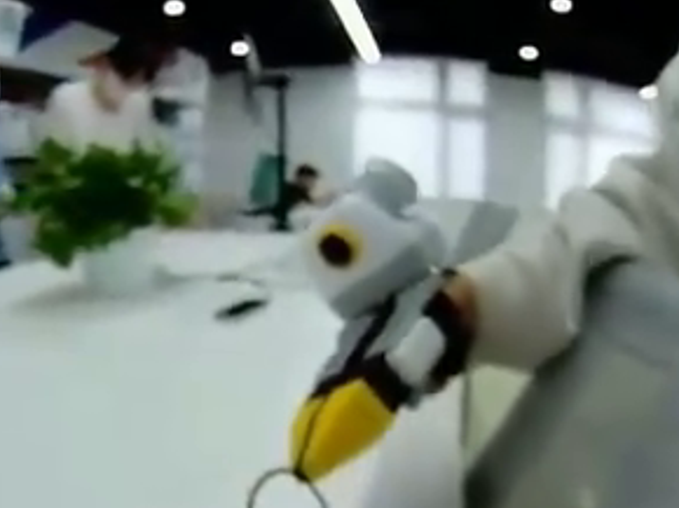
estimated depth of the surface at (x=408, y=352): 9.3 inches
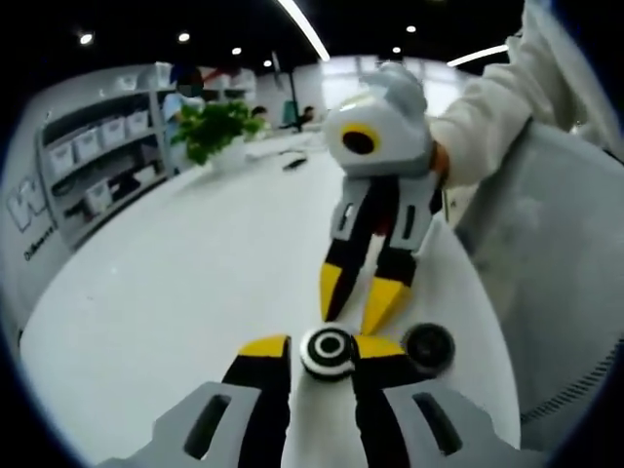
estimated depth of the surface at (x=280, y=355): 3.3 inches
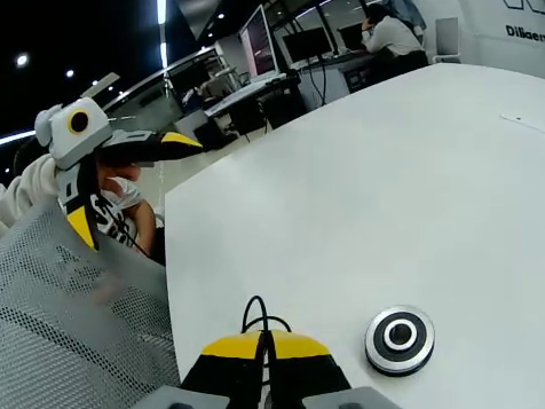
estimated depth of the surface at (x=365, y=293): 6.2 inches
